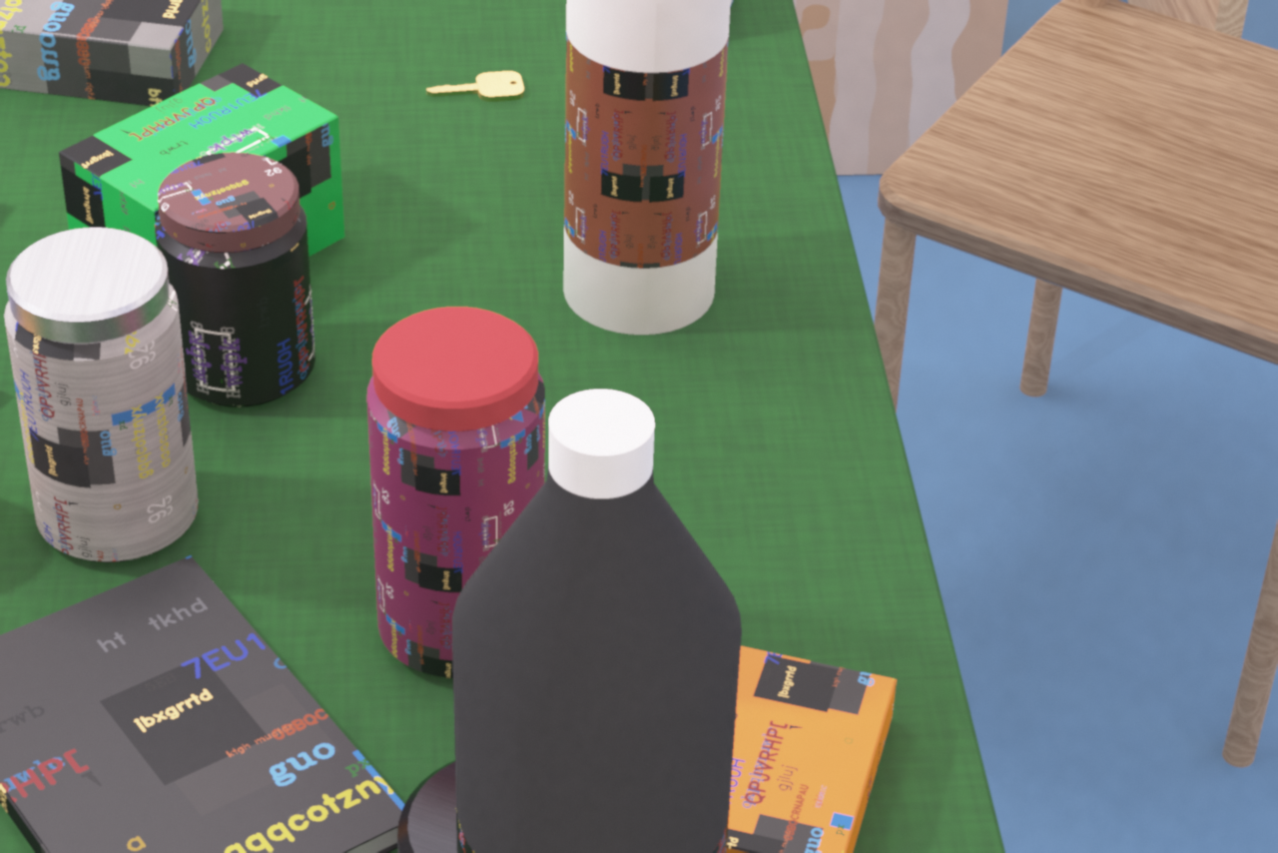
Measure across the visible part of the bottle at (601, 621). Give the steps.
Real size ~ 8.6 cm
Edge pixels: (452, 621), (740, 621)
Size in the image = 740 - 452 = 288 px
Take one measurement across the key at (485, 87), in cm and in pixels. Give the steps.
Real size ~ 5.3 cm
Edge pixels: (426, 91), (522, 85)
Size in the image = sqrt((522 - 426)**2 + (91 - 85)**2) = 96 px
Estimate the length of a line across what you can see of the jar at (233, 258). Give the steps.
Real size ~ 11.8 cm
Edge pixels: (223, 153), (248, 406)
Size in the image = sqrt((248 - 223)**2 + (406 - 153)**2) = 254 px
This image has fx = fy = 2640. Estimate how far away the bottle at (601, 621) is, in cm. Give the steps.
Depth = focal length * real size / size in the image = 2640 * 8.6 / 288 = 78.8 cm
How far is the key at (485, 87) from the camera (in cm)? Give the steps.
Depth = focal length * real size / size in the image = 2640 * 5.3 / 96 = 145.8 cm
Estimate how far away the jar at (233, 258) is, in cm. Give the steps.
Depth = focal length * real size / size in the image = 2640 * 11.8 / 254 = 122.6 cm
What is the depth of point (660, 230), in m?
1.263
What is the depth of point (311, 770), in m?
1.050
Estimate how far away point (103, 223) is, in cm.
128.2
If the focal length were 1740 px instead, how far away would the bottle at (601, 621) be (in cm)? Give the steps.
Depth = focal length * real size / size in the image = 1740 * 8.6 / 288 = 52.0 cm
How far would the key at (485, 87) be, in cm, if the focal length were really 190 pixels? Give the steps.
Depth = focal length * real size / size in the image = 190 * 5.3 / 96 = 10.5 cm
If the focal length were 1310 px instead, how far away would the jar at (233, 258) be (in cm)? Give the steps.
Depth = focal length * real size / size in the image = 1310 * 11.8 / 254 = 60.9 cm
